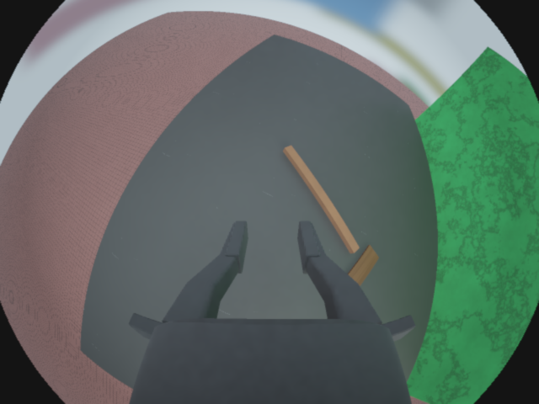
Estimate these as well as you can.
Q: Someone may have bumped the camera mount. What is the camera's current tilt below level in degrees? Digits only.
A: 67
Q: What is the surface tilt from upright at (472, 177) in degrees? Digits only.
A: 0
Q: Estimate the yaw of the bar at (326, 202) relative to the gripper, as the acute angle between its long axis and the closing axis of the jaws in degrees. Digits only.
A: 57
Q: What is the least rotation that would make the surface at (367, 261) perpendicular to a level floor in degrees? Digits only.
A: 90
